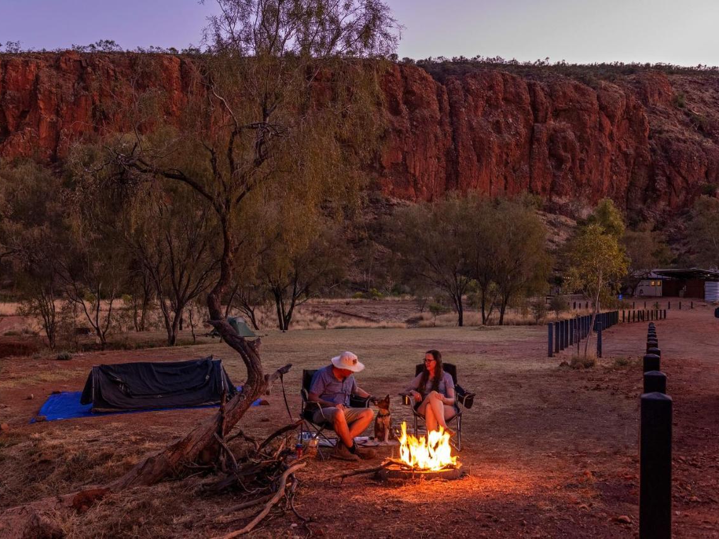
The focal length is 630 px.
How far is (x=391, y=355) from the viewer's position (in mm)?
18074

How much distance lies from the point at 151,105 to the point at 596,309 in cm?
1331

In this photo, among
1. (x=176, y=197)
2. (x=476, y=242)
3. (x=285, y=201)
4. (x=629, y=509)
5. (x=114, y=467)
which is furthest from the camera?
(x=476, y=242)

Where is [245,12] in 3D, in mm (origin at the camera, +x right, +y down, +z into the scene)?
(-1807, -4054, 9929)

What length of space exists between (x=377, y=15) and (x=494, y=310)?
31.1m

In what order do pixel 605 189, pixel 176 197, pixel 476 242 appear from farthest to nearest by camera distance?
pixel 605 189 > pixel 476 242 > pixel 176 197

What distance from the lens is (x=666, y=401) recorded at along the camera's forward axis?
10.1ft

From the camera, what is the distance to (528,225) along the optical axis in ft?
107

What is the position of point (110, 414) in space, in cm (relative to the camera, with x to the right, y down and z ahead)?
(-414, 241, 1041)

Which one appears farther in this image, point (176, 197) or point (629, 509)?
point (176, 197)

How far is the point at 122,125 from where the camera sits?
12.0 m

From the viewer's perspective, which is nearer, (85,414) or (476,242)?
(85,414)

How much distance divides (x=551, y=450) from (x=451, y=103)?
75.6 meters

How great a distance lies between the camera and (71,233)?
2033 cm

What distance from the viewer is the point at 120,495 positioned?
18.3 feet

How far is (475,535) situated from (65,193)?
28.4ft

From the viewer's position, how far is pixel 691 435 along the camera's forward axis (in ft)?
23.9

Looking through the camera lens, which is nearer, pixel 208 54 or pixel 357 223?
pixel 208 54

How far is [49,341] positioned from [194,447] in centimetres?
1840

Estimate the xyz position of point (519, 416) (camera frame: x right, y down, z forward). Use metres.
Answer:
(2.31, 2.13, 9.18)

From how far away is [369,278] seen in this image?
57.1 m

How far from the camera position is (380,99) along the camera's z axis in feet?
36.5

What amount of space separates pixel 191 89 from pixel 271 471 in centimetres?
711
